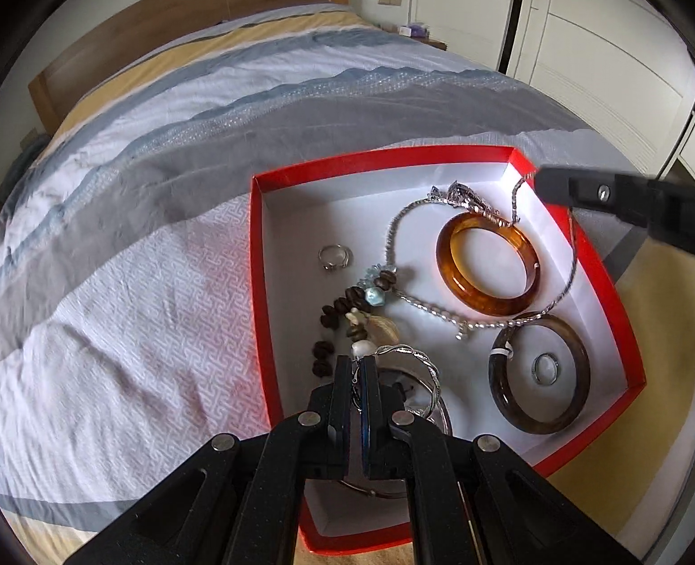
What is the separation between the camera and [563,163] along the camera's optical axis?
0.781 ft

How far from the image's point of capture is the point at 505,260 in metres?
0.168

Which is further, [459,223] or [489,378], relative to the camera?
[459,223]

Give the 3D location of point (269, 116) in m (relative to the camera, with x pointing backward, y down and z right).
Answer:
(-0.277, -0.197, -0.093)

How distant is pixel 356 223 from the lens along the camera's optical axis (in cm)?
18.3

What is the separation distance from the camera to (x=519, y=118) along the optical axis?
11.46 inches

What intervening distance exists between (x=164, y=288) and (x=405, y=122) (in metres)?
0.273

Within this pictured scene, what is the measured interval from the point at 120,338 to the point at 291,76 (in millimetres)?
459

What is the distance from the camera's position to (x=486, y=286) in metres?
0.158

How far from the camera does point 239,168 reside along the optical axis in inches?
8.62

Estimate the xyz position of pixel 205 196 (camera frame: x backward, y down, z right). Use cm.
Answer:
(-20.0, -7.2, -11.8)

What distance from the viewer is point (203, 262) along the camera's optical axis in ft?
0.544

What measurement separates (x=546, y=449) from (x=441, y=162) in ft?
0.669

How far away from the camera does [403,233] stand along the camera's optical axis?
7.04 inches

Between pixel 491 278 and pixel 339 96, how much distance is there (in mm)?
297

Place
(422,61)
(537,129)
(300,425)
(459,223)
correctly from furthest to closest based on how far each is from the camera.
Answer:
(422,61) > (537,129) > (459,223) > (300,425)

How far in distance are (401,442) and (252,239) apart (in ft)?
0.385

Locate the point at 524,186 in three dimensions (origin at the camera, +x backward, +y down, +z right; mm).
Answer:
(-181, -80, 142)

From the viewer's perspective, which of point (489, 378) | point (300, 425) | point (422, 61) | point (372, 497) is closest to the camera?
point (300, 425)

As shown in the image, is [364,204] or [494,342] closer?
[494,342]

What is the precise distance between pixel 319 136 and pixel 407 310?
0.190m

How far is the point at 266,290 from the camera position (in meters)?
0.136
